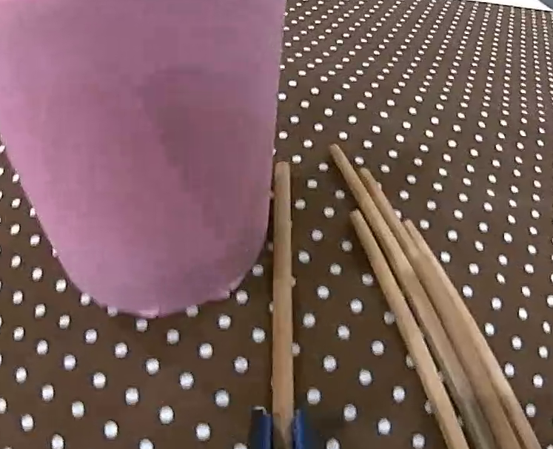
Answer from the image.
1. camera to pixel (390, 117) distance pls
221 mm
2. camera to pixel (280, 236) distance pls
160 mm
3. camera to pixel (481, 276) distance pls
162 mm
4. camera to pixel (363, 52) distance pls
264 mm
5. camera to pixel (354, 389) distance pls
131 mm
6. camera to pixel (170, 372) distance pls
130 mm
